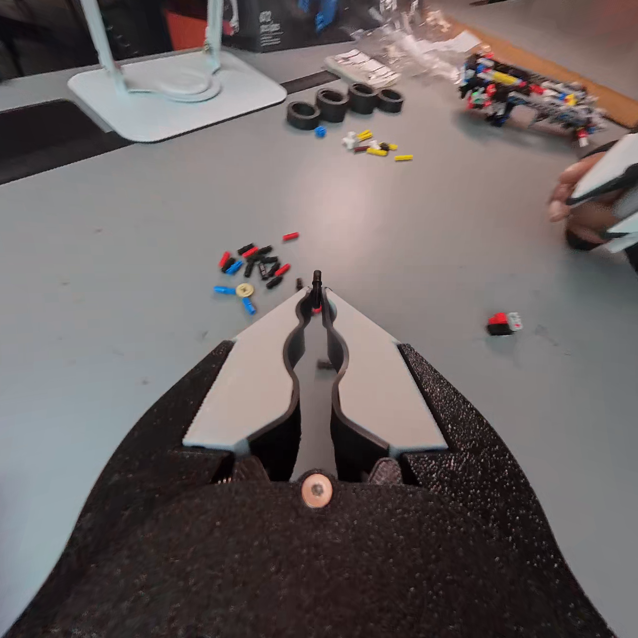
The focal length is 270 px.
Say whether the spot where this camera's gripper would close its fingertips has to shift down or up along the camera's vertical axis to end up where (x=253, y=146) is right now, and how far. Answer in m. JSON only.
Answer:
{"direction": "up", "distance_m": 0.187}

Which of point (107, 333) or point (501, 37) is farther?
point (501, 37)

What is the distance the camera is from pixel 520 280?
0.863 feet

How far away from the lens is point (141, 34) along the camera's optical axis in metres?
1.405

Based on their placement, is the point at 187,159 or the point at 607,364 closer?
the point at 607,364

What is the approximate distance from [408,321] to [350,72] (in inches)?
16.86

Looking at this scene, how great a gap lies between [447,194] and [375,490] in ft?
1.143

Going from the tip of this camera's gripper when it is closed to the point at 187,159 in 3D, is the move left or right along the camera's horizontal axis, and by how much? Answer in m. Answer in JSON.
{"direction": "left", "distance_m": 0.140}

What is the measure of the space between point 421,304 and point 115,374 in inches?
9.25

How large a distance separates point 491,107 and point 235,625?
53.0cm

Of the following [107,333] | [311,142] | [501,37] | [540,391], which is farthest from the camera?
[501,37]

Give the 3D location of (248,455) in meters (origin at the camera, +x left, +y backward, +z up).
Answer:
(0.017, -0.063, -0.032)

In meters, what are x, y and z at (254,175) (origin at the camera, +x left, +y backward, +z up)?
(0.069, -0.287, 0.153)

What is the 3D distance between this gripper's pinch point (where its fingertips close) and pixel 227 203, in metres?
0.172

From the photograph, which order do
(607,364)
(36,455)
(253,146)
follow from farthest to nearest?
1. (253,146)
2. (607,364)
3. (36,455)

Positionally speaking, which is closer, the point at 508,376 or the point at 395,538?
the point at 395,538

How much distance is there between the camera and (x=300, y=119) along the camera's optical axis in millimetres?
329

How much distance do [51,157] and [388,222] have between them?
338 mm

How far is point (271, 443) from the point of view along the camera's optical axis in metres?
0.068

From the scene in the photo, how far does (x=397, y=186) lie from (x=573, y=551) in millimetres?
334

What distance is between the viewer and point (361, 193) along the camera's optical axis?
0.297 m

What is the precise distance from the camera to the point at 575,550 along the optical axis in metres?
0.160

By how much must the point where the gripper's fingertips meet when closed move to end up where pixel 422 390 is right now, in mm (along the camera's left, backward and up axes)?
(-30, 74, -35)

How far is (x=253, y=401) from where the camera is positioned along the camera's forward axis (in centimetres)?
7.4

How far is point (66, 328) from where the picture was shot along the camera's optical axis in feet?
0.605

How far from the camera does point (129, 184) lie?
0.257m

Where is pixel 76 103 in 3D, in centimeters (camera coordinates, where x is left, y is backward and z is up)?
(27.6, -30.5, 24.5)
